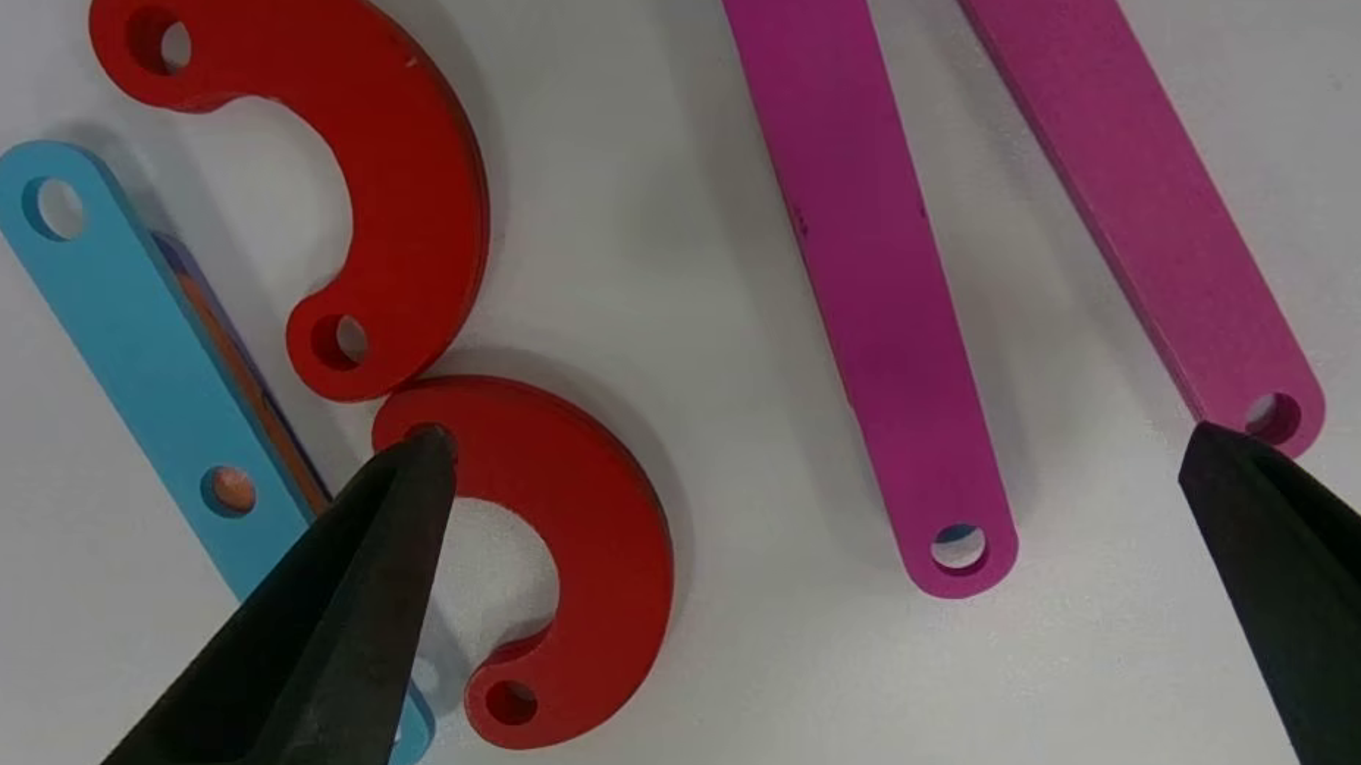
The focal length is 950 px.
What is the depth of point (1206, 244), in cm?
14.6
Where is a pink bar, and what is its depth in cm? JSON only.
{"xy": [1131, 196], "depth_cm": 14.4}
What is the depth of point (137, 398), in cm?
15.5
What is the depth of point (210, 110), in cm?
15.1
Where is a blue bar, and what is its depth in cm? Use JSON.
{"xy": [140, 339], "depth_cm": 15.2}
